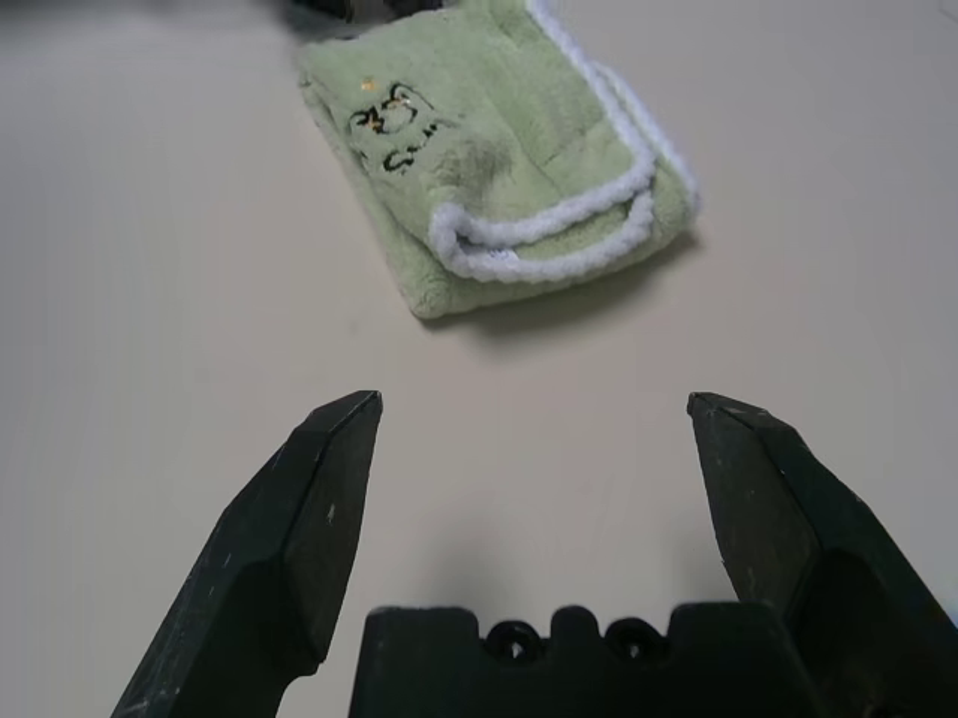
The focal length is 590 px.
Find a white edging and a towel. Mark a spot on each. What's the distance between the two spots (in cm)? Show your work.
White edging: pixel (454, 223), depth ≈ 20.0 cm
Towel: pixel (511, 168), depth ≈ 23.5 cm
Offset across the image ≈ 3.7 cm
Depth offset = 23.5 - 20.0 = 3.5 cm
Distance = √(offset across the image² + depth offset²) = √(3.7² + 3.5²) = 5.1 cm
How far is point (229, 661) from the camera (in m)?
0.072
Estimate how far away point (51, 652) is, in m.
0.156
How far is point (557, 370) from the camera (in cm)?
21.6
